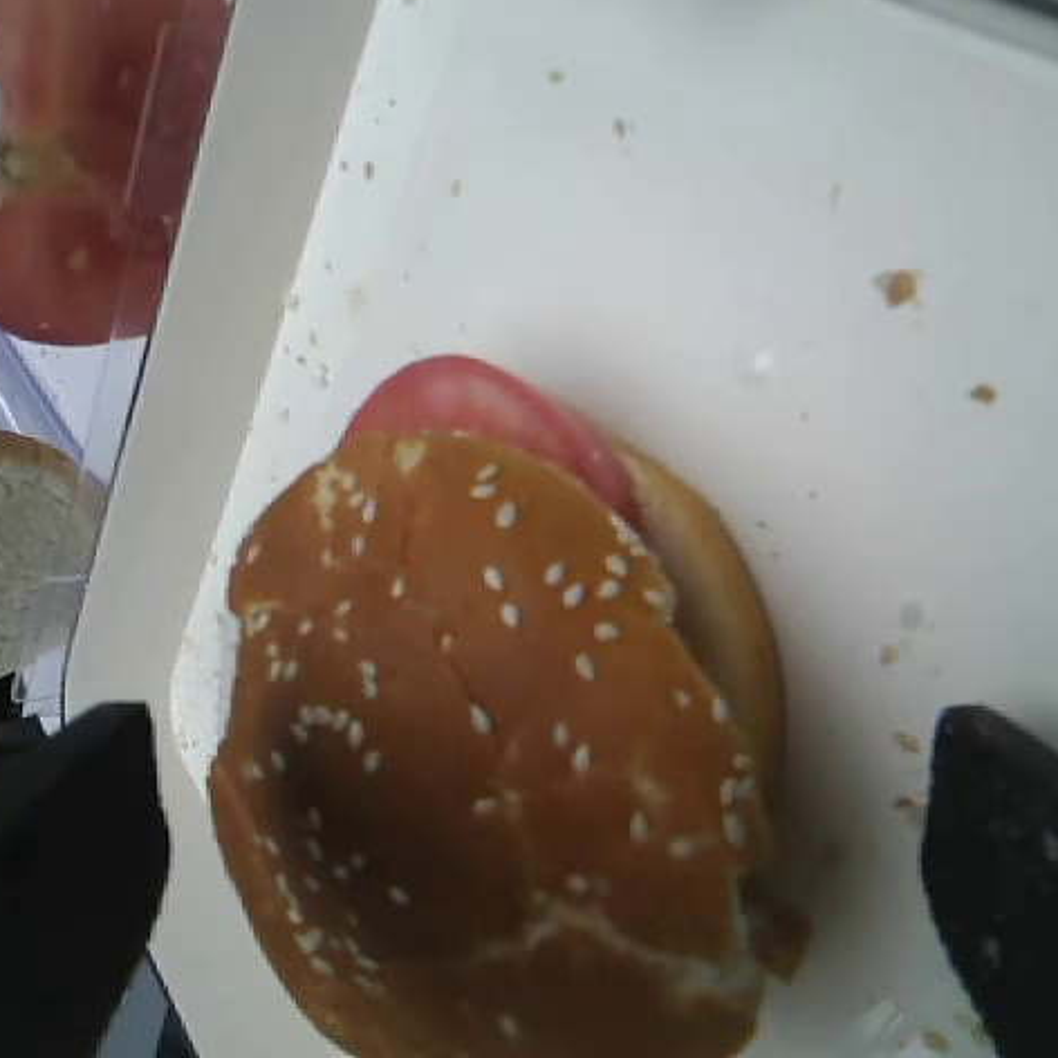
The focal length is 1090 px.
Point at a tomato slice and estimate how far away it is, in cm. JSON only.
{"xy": [447, 391], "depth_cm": 16.1}
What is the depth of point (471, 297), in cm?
19.7
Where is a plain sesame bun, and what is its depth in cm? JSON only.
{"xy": [487, 799], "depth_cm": 11.7}
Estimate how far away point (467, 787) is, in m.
0.118
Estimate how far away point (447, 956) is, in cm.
12.1
